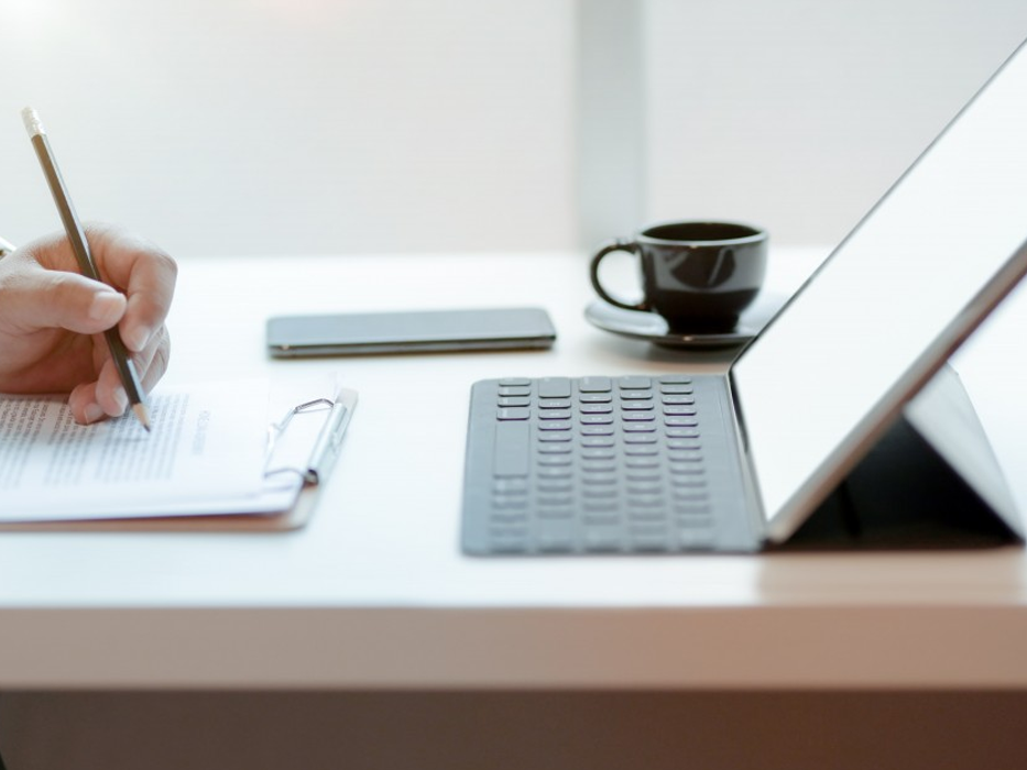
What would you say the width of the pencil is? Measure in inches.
0.3 in

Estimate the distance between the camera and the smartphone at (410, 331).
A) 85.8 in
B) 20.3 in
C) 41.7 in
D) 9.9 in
C) 41.7 in

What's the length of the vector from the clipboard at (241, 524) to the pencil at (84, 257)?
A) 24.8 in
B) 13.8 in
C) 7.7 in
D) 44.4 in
C) 7.7 in

